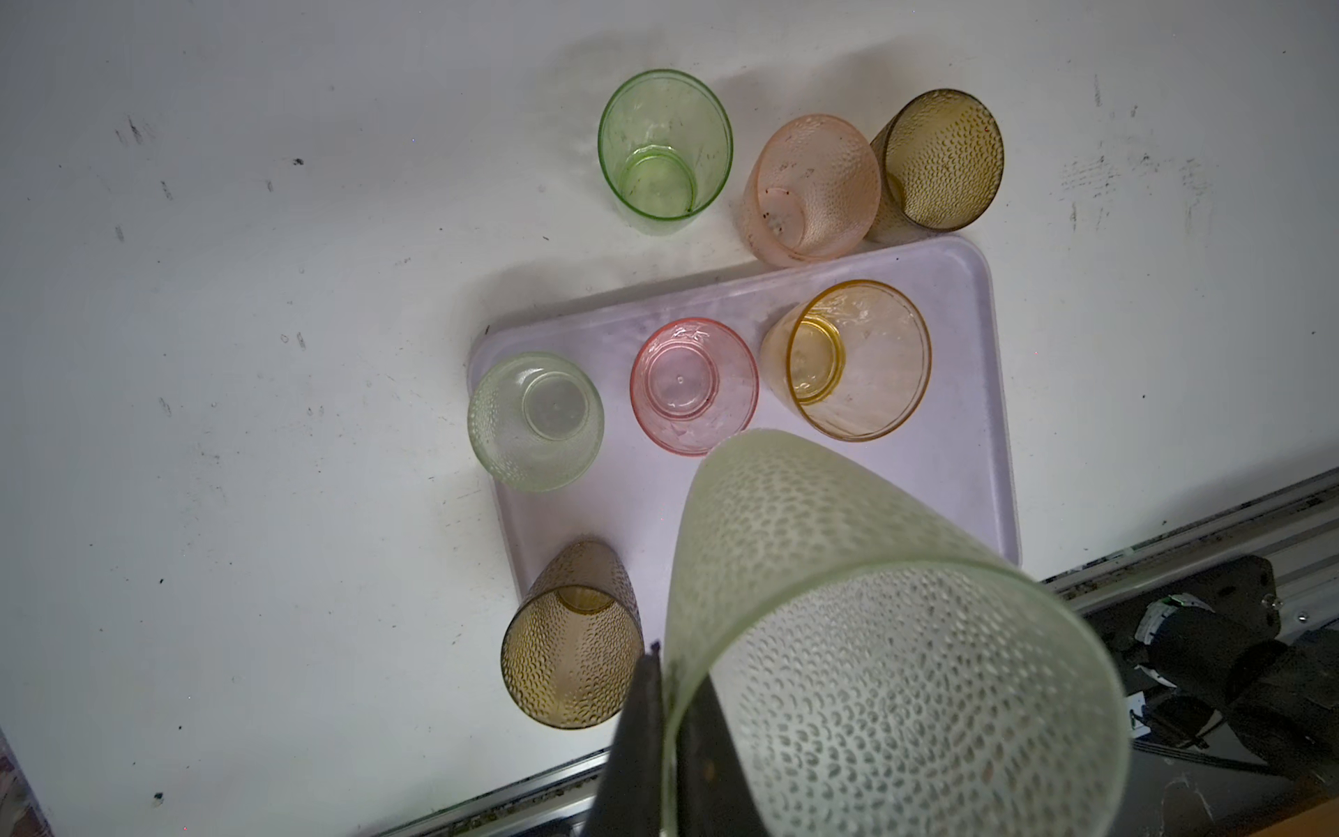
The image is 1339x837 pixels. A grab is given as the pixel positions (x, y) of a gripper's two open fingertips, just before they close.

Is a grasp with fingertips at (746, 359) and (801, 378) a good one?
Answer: Yes

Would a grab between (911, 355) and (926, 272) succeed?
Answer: No

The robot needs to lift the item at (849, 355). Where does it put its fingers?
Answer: [[805, 429], [812, 290]]

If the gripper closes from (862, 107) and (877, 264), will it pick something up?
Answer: Yes

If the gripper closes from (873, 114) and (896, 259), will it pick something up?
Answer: Yes

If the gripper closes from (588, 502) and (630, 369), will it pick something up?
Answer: No

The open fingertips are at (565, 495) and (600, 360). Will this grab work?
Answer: Yes

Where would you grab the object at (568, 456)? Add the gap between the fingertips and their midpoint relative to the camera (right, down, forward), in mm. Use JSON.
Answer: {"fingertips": [[505, 350], [590, 474]], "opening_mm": 90, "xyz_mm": [-75, 3, 300]}

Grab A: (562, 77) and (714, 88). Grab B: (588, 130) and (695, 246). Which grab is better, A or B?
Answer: B

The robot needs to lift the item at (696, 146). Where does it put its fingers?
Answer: [[587, 139], [736, 150]]

